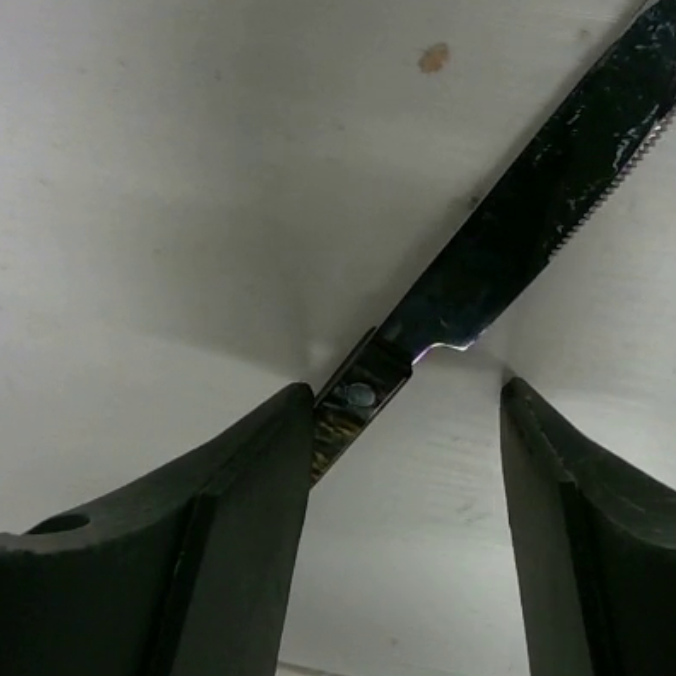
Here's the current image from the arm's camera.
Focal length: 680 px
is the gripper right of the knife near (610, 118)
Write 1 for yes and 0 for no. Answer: 0
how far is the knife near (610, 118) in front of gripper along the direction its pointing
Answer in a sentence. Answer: Projected onto the approach axis, the distance from the fingertips to the knife near (610, 118) comes to 16 mm.
